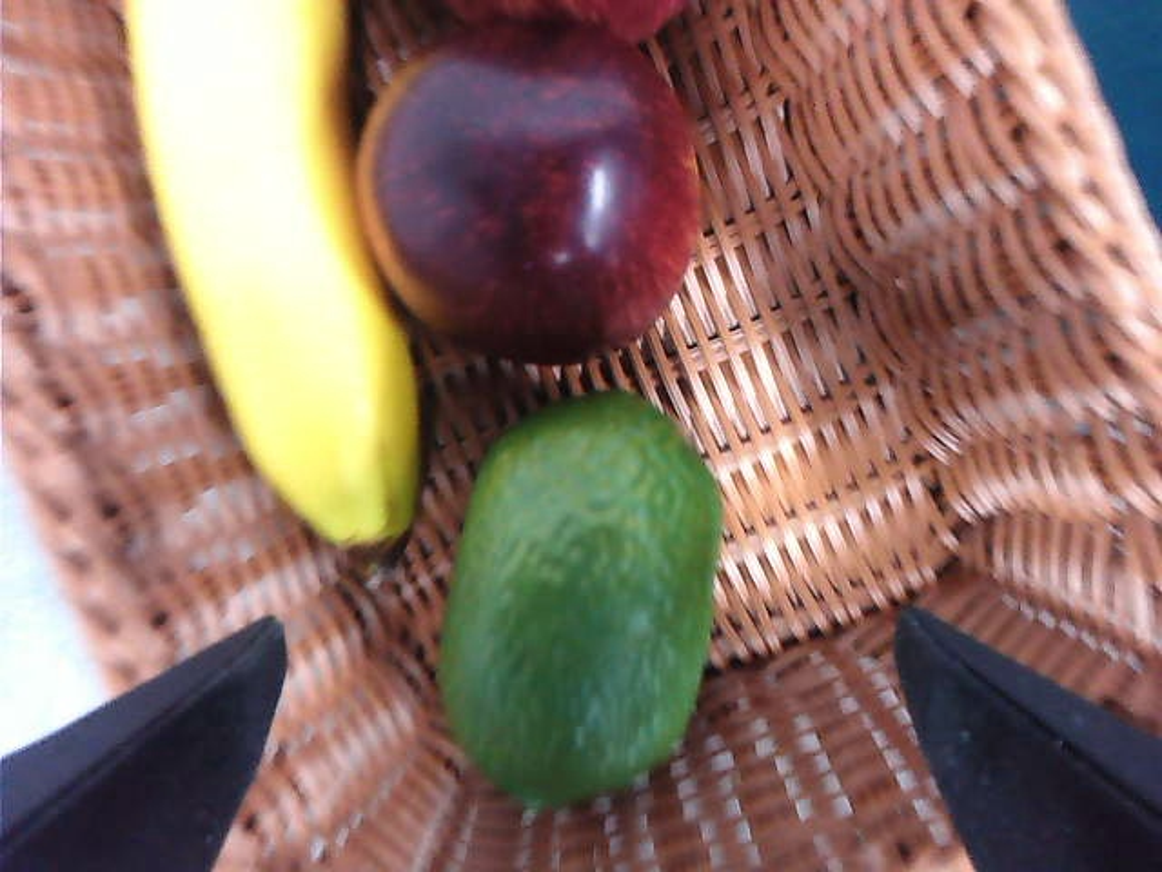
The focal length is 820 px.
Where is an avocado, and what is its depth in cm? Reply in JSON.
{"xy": [581, 602], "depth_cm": 14.1}
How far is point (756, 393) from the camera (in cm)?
19.0
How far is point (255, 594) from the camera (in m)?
0.173
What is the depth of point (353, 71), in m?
0.169
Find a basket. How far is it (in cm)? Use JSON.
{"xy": [854, 364], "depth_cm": 18.6}
